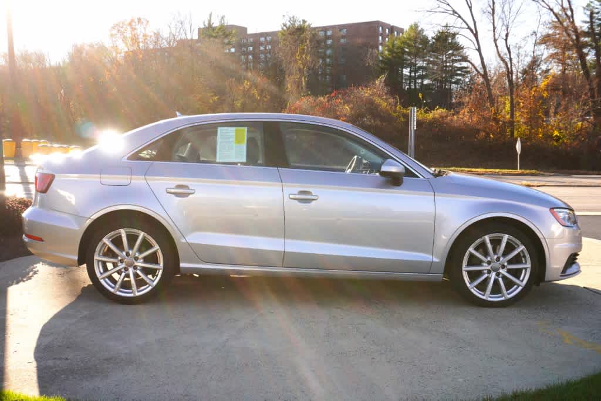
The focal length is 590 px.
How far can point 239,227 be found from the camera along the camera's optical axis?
16.6 ft

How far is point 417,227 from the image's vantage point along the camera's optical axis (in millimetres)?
5078

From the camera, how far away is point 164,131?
17.4 ft

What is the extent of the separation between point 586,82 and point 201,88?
27.9 m

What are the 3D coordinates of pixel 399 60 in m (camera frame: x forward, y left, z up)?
(79.12, -13.17, 18.64)

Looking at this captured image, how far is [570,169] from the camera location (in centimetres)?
3547

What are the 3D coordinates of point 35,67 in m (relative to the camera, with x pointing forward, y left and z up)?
(55.06, 24.56, 12.32)

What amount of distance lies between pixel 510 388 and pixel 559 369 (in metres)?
0.53

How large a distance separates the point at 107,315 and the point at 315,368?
2.03 m

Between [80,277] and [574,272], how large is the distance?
4.87 m

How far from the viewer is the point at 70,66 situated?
174 ft

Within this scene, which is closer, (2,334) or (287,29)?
(2,334)

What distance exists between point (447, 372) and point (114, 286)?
9.70 feet

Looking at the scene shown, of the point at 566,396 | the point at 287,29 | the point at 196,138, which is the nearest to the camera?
the point at 566,396

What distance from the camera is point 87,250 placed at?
17.0ft

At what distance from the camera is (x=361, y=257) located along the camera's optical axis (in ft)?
16.7

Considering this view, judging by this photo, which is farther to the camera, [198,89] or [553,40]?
[198,89]

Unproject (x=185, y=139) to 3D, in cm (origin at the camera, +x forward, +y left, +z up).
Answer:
(529, 103, 54)

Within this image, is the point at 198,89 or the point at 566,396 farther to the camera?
the point at 198,89

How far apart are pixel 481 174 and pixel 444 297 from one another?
70.7ft

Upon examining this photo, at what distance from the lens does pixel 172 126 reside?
532 cm

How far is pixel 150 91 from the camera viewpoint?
46.9 meters

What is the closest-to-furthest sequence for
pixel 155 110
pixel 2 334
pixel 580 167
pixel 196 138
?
pixel 2 334
pixel 196 138
pixel 580 167
pixel 155 110
